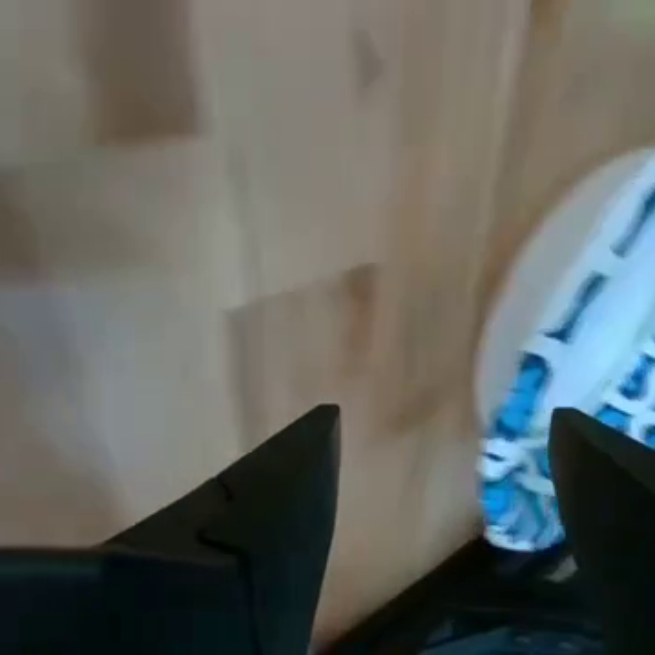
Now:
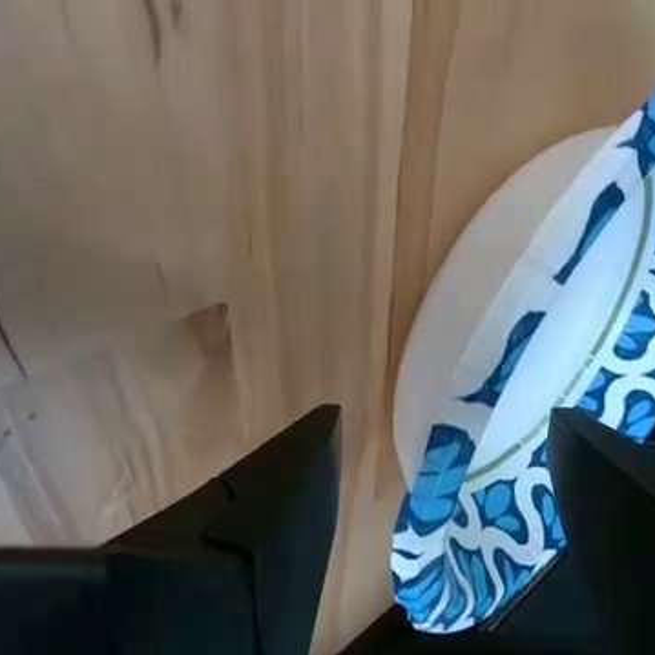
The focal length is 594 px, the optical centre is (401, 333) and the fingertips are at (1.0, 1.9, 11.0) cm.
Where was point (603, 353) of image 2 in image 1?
[645, 340]
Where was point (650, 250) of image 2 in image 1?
out of view
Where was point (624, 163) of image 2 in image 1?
out of view
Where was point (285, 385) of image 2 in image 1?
[403, 333]
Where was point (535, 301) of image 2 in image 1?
[597, 267]
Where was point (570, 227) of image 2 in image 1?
[626, 217]
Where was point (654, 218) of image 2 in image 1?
out of view
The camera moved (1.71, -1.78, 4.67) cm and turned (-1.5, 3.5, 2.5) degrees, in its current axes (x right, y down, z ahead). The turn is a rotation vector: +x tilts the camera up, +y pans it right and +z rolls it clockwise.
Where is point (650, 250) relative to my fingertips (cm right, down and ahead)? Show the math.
In image 1: out of view, so can't triangulate
Estimated depth ≈ 25.6 cm
Right of the camera = (x - centre x) · depth / focal length = (650 - 401) · 25.6 / 594 = 10.7 cm
Down from the camera = (y - centre y) · depth / focal length = (250 - 333) · 25.6 / 594 = -3.6 cm
From the fingertips = (right, down, depth) - fingertips = (10.7, -3.6, 25.6) - (1.0, 1.9, 11.0) = (9.7, -5.5, 14.6) cm
Between the fingers? no
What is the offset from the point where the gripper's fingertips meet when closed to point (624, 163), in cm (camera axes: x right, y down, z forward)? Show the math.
In image 1: out of view, so can't triangulate
Estimated depth ≈ 12.2 cm
Right of the camera = (x - centre x) · depth / focal length = (624 - 401) · 12.2 / 594 = 4.6 cm
Down from the camera = (y - centre y) · depth / focal length = (163 - 333) · 12.2 / 594 = -3.5 cm
From the fingertips = (right, down, depth) - fingertips = (4.6, -3.5, 12.2) - (1.0, 1.9, 11.0) = (3.6, -5.4, 1.2) cm
Between the fingers? no
